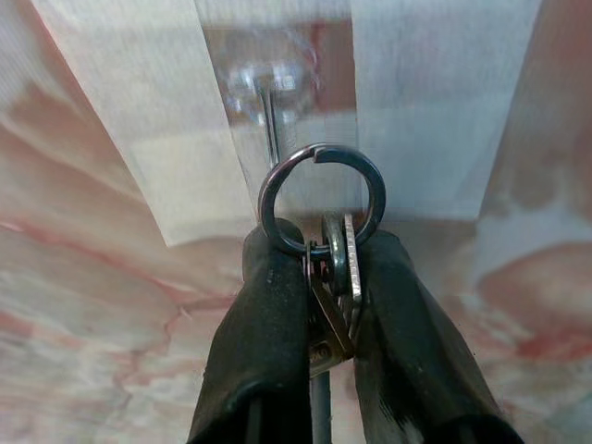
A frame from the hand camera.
the thin metal hook near x=269, y=119 range from camera:
8.4 cm
camera-to-point x=548, y=320 distance:
14.4 cm
spatial distance point x=163, y=375 to point x=104, y=119:
20.9 cm
distant one of point x=437, y=140, point x=558, y=295:
Point x=558, y=295
straight-line distance point x=548, y=320 to the thin metal hook near x=269, y=119:
13.4 cm
point x=423, y=40 observed depth:
6.9 cm
